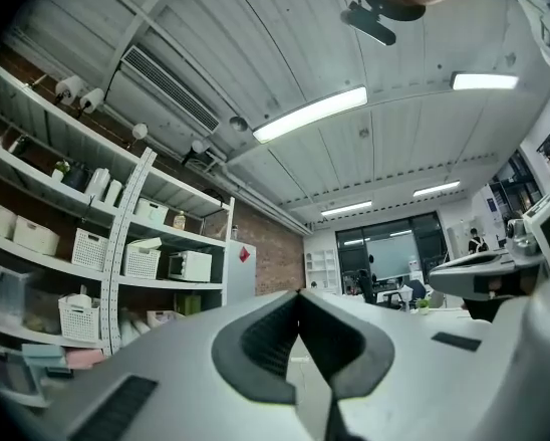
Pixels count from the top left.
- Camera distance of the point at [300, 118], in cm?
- It's about 128.1 cm away.
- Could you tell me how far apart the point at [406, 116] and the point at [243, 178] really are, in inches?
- Close to 112.6 in.
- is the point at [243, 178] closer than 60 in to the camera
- no
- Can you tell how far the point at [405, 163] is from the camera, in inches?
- I'd estimate 83.0 in.
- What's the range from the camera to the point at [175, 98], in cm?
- I'd say 114.2 cm.
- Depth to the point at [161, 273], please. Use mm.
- 1436 mm from the camera.
